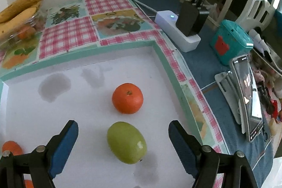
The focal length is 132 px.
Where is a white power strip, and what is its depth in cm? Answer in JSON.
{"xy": [177, 33], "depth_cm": 23.6}
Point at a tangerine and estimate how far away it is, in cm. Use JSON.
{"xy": [127, 98], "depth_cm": 15.1}
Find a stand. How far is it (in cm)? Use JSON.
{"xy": [230, 94], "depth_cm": 19.3}
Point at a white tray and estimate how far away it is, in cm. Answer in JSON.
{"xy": [80, 102], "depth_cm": 17.9}
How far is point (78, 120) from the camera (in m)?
0.167
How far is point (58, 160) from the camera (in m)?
0.067
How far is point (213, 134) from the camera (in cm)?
16.3
